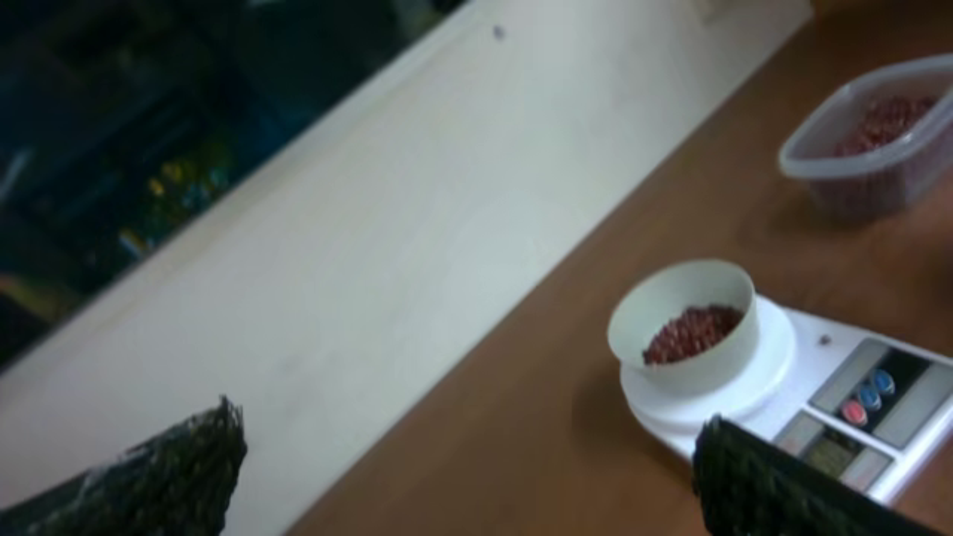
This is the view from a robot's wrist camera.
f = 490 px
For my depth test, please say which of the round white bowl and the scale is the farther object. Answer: round white bowl
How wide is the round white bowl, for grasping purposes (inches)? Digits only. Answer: 4.4
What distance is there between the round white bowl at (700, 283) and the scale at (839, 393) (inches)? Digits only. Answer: 5.0
